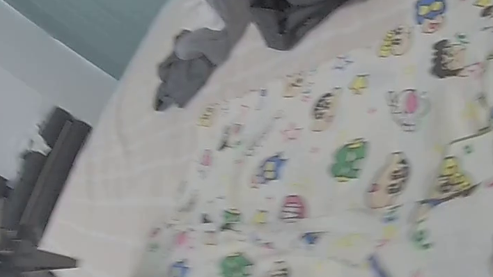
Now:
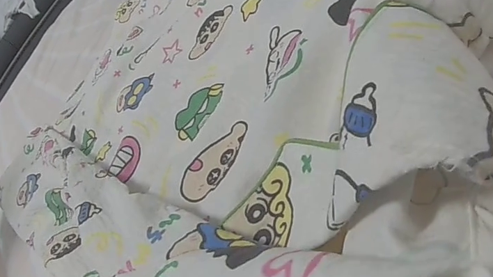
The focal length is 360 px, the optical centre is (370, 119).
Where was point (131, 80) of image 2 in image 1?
[257, 162]
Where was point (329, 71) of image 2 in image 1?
[449, 105]
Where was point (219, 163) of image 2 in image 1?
[392, 180]
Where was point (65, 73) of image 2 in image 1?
[147, 184]
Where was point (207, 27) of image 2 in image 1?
[320, 107]
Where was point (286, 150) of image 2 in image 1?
[449, 149]
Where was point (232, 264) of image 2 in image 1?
[467, 195]
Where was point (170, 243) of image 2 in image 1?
[407, 216]
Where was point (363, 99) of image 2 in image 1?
out of view
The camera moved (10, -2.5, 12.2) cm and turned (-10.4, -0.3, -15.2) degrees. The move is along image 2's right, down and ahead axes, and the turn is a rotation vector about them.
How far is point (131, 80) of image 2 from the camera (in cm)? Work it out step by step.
Same point in image 1: (257, 162)
Lens distortion: too large to triangulate
Estimated depth ≈ 31.8 cm
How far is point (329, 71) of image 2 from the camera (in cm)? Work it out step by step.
Same point in image 1: (449, 105)
Lens distortion: small
Corrected for the turn = (449, 105) rotated by (10.4, 0.3, 15.2) degrees = (462, 61)
Parallax in x = 462 - 329 = 133 px
Pixels from centre = 462 - 370 = 92 px
Depth = (focal length · move right - pixels from centre · move ahead) / parallax = (360 · 10 - 92 · 12.2) / 133 = (3600 - 1122.4) / 133 = 2477.6 / 133 = 18.6 cm
